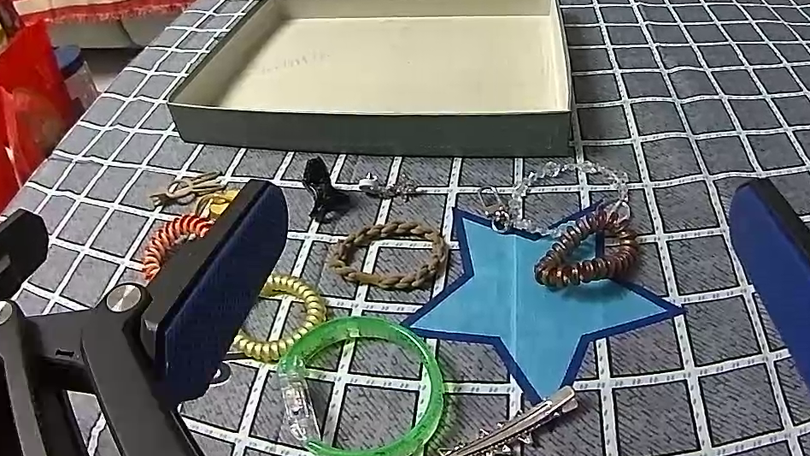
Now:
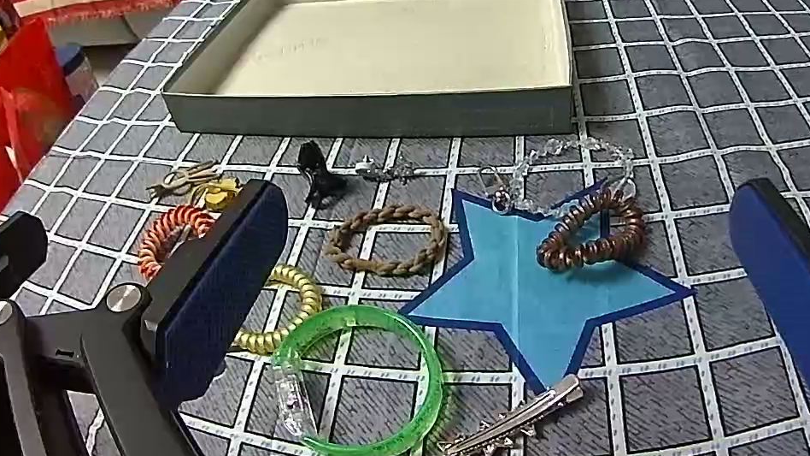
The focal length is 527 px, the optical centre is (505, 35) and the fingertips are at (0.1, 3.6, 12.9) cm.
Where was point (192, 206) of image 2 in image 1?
[197, 216]
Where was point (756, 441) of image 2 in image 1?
[742, 451]
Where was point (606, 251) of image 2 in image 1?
[601, 270]
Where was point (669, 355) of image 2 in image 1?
[660, 370]
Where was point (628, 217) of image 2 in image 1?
[622, 238]
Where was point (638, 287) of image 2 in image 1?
[631, 305]
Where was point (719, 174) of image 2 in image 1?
[710, 198]
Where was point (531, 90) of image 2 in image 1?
[529, 113]
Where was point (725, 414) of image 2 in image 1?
[713, 426]
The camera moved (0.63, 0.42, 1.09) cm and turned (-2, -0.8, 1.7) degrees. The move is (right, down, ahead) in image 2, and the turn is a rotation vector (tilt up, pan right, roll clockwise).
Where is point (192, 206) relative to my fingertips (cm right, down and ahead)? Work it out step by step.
In image 1: (197, 216)
Lens distortion: too large to triangulate
Depth by eye ≈ 25.9 cm
Right of the camera ≈ -18.5 cm
Down from the camera ≈ 10.1 cm
Offset = (right, down, depth) − fingertips = (-18.5, 10.1, 25.9) − (0.1, 3.6, 12.9) = (-18.6, 6.5, 13.0) cm
Between the fingers? no
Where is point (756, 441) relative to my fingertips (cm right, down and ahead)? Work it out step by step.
In image 1: (742, 451)
Lens distortion: too large to triangulate
Depth by eye ≈ 14.3 cm
Right of the camera ≈ 9.9 cm
Down from the camera ≈ 15.9 cm
Offset = (right, down, depth) − fingertips = (9.9, 15.9, 14.3) − (0.1, 3.6, 12.9) = (9.8, 12.3, 1.4) cm
Between the fingers? no
